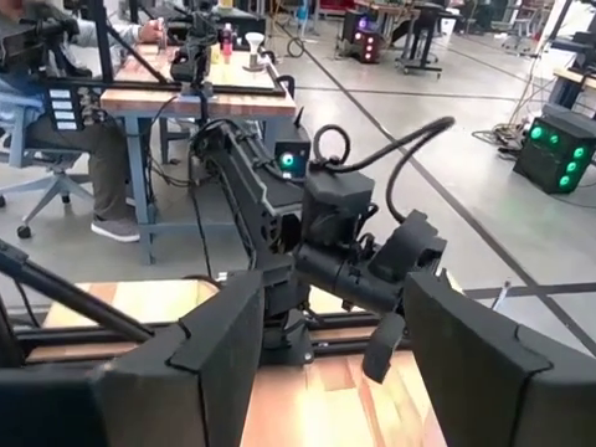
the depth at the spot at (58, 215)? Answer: 2.239 meters.
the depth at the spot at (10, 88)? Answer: 1.557 meters.
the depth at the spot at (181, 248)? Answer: 2.101 meters.
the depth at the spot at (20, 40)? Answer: 1.415 meters.
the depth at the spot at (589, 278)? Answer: 2.293 meters.
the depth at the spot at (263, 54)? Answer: 2.238 meters.
